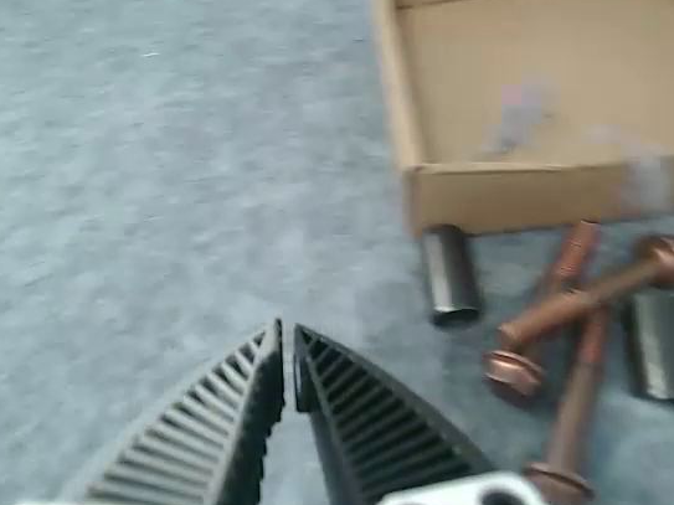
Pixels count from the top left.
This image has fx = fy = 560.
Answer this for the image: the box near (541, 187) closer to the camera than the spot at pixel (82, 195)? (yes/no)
yes

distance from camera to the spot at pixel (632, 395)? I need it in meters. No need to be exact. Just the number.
0.17

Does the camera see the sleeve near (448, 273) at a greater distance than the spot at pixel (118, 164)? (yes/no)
no

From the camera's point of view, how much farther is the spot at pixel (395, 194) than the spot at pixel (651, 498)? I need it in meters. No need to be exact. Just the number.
0.07

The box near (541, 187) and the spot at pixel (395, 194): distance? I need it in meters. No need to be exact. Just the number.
0.06

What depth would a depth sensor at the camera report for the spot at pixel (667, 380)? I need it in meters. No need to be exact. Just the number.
0.16

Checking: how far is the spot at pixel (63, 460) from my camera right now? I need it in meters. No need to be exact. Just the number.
0.19

